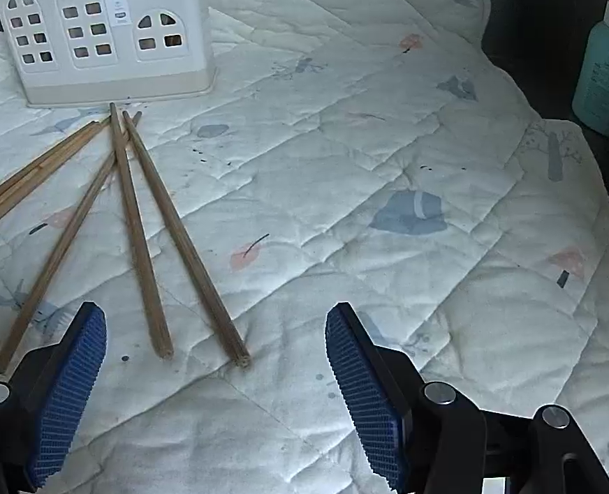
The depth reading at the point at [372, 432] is 3.4 in.
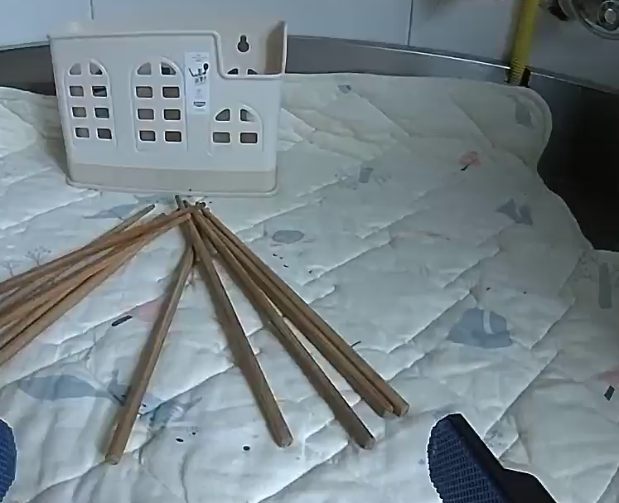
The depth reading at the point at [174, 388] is 10.0 in.
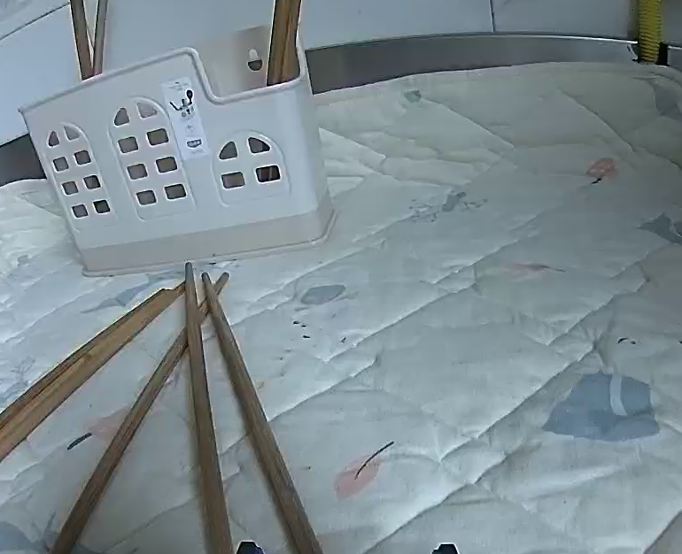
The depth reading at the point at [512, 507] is 6.1 in.
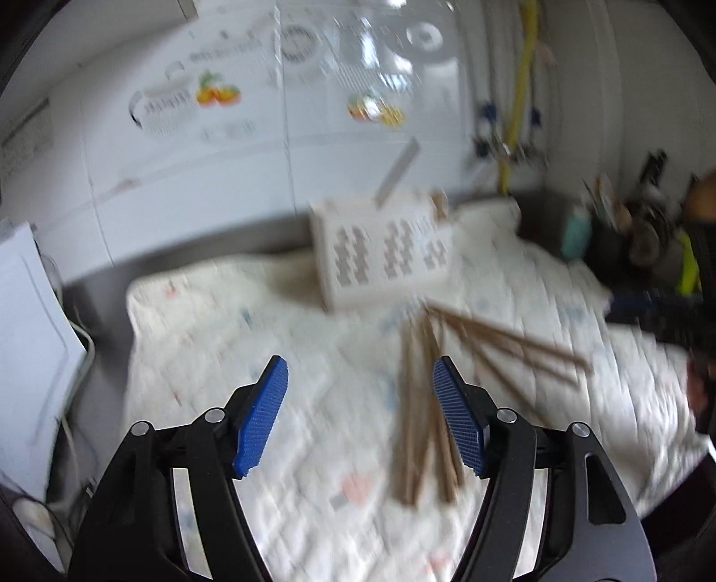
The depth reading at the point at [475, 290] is 16.0 in.
